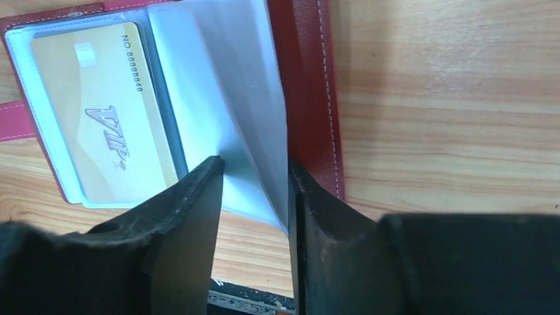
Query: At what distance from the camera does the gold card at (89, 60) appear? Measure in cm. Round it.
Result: 15
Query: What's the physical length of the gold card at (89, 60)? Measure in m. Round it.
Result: 0.08
